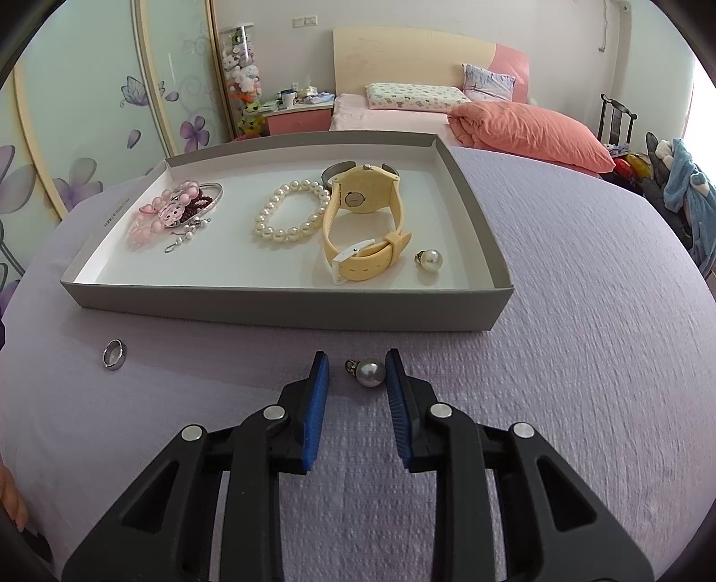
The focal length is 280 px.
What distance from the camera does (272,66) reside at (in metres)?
1.45

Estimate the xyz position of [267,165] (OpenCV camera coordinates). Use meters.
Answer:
(-0.095, -0.132, 0.261)

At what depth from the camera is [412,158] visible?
24.9cm

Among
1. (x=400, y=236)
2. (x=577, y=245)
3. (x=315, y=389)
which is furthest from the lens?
(x=577, y=245)

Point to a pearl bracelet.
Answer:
(287, 215)

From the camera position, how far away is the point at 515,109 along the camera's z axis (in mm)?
806

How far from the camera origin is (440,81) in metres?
1.49

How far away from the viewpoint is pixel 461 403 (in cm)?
11.3

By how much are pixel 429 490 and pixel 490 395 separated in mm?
53

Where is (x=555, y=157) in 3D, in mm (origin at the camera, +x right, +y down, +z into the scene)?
(769, -514, 772)

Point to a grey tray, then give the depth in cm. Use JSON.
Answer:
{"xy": [287, 309], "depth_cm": 12.4}

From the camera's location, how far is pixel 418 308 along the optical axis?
11.8 centimetres

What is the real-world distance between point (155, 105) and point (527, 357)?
1712mm

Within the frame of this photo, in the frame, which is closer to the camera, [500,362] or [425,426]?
[425,426]

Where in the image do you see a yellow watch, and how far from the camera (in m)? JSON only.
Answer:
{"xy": [367, 224], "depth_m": 0.193}

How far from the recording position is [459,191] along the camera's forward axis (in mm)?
185

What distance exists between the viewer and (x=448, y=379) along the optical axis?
0.398 feet

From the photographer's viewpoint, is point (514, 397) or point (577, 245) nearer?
point (514, 397)

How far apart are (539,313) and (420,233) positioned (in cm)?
9.7

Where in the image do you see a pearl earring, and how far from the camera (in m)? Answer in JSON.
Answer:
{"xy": [431, 260], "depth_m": 0.155}

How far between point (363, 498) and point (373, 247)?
0.399 ft
